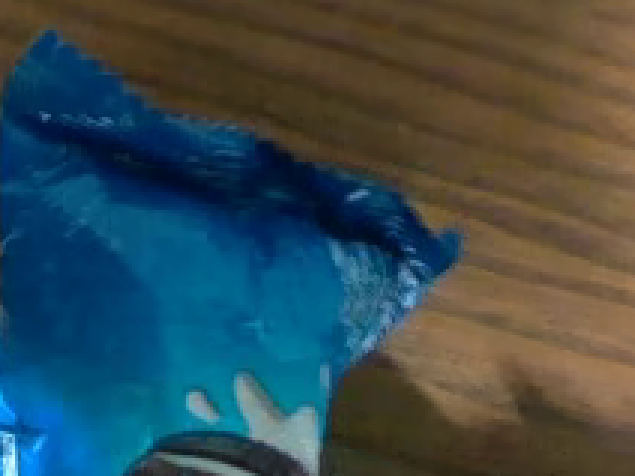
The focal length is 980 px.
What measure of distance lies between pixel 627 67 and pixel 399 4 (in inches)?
1.46

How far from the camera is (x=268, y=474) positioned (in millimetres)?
107

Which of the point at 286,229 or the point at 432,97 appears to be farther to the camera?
the point at 432,97

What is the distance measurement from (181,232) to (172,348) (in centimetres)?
1.3

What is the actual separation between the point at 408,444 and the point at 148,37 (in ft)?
0.236

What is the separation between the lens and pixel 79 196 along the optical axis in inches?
4.27

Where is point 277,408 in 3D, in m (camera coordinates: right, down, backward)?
(-0.005, 0.019, -0.108)

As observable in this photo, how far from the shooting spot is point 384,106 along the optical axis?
0.472 ft

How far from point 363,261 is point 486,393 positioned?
0.045 meters

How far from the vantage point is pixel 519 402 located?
15.4 cm

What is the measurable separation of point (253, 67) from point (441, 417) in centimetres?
6.0

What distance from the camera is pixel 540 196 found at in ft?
0.496

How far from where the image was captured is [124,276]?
0.108 metres

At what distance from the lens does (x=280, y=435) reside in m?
0.108

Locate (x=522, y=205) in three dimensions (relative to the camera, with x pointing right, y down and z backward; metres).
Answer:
(0.030, -0.005, -0.151)

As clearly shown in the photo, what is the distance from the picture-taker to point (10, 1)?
12.9 cm

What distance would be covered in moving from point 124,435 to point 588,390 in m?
0.081

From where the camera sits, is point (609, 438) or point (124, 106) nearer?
point (124, 106)

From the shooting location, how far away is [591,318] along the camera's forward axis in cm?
15.5

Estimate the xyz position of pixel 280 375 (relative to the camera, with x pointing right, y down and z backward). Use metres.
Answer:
(-0.004, 0.015, -0.109)

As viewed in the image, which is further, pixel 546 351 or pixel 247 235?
pixel 546 351
